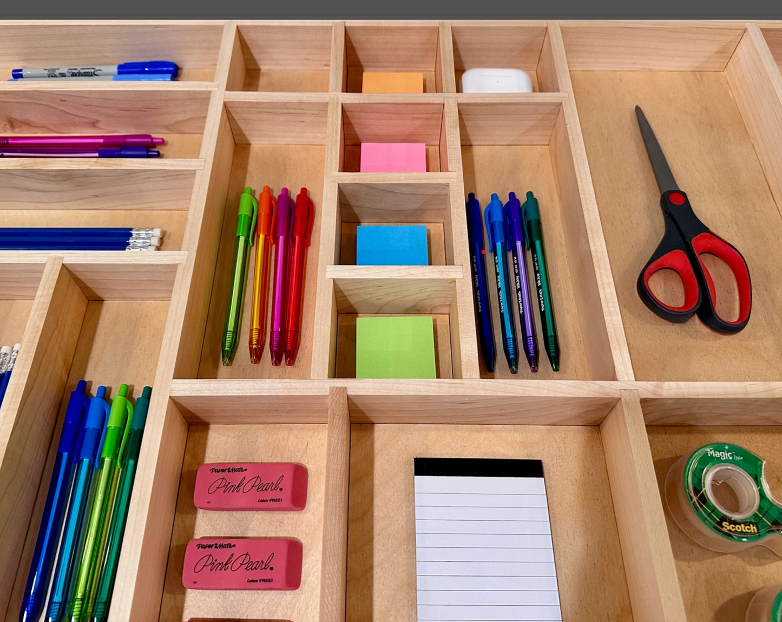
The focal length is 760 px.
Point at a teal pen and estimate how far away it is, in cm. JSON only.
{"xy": [542, 279], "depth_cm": 56.9}
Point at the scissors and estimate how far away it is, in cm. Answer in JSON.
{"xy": [689, 253], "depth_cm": 56.6}
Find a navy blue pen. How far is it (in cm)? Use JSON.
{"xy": [479, 279], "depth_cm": 56.8}
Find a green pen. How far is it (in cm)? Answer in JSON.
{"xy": [122, 506], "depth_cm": 48.8}
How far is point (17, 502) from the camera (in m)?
0.493
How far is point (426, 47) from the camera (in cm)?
68.9
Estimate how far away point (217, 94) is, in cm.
62.5
